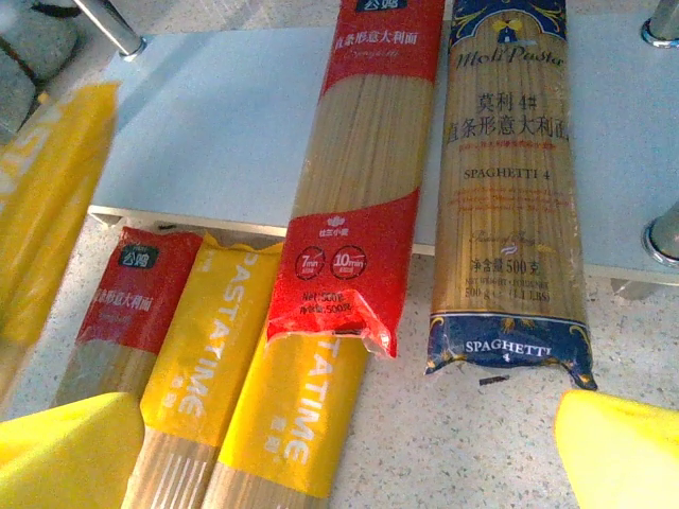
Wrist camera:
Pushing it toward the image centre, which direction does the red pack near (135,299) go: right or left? Right.
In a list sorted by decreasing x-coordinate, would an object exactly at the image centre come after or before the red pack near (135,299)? Before.
